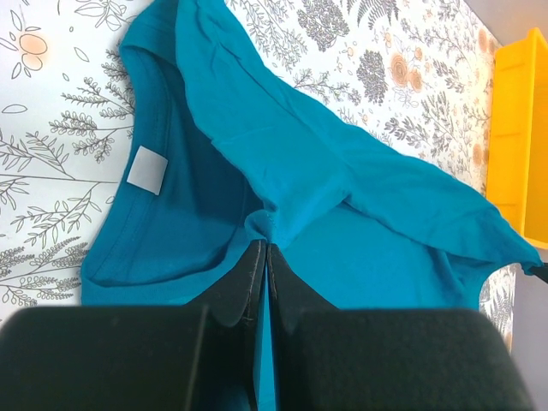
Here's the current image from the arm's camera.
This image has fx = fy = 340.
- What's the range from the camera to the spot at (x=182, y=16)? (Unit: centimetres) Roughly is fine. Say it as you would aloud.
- Twenty-one centimetres
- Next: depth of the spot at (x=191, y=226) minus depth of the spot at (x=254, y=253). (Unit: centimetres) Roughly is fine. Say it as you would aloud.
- Twelve centimetres
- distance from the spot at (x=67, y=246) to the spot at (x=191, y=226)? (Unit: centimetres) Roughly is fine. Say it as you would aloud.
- Eight centimetres
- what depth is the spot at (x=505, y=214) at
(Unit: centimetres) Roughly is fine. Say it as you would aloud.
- Fifty-six centimetres
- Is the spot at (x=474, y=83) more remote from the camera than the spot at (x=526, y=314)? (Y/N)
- N
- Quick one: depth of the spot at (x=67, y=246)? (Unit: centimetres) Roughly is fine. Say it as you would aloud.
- Twenty centimetres
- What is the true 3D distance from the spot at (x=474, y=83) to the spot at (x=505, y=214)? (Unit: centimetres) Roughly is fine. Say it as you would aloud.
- Twenty-three centimetres
